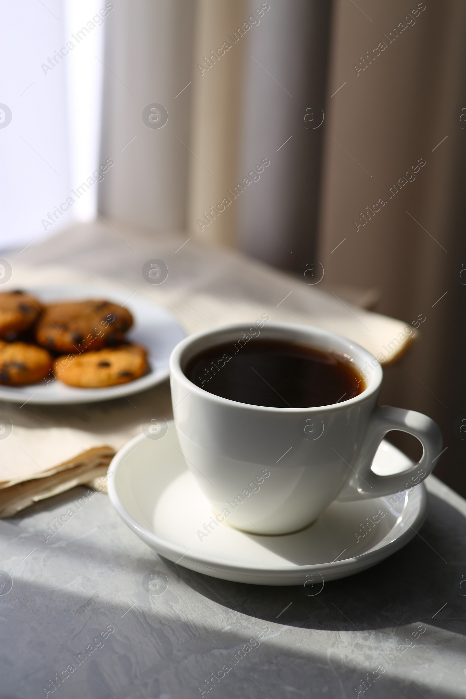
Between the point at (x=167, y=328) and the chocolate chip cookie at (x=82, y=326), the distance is 6 centimeters.
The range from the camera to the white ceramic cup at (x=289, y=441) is 37 centimeters.
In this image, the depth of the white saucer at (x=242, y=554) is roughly 39 centimeters.
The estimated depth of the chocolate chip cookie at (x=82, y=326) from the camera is 55 centimeters.
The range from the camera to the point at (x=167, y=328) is 58 centimeters.
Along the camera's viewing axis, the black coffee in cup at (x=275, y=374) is 42 centimeters out.
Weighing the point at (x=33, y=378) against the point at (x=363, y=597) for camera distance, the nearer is the point at (x=363, y=597).
